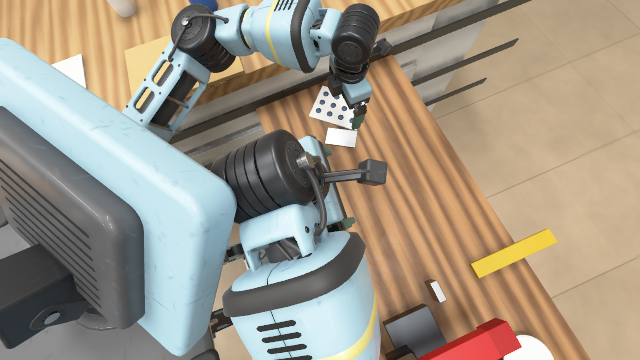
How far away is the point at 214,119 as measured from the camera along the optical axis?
863 mm

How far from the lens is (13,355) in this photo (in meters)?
0.30

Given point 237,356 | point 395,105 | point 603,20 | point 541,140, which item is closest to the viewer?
point 395,105

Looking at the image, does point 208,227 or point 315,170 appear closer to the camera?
point 208,227

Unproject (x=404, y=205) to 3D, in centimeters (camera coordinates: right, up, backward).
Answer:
(25.1, -7.6, -75.9)

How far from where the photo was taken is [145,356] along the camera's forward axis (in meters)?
0.34

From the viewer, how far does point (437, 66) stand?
1.19 m

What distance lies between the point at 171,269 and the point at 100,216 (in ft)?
0.21

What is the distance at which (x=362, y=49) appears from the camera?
41.2 centimetres

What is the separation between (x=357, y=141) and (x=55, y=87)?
2.330 ft

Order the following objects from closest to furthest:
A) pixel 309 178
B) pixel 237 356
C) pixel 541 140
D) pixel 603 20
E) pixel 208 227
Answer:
pixel 208 227
pixel 309 178
pixel 237 356
pixel 541 140
pixel 603 20

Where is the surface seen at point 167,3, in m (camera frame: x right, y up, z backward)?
(-0.514, 0.595, -0.860)

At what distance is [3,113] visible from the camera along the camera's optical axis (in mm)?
226

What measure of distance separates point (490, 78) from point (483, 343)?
1.88m

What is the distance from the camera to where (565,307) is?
4.438ft

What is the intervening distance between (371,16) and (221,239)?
0.41m

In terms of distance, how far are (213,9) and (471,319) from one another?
117.2cm

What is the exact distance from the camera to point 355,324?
6.92 inches

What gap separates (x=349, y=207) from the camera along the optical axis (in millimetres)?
769

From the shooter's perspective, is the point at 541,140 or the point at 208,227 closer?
the point at 208,227

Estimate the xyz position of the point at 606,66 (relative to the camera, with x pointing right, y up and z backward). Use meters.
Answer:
(1.976, 0.783, -1.761)

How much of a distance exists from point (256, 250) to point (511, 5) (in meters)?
1.27
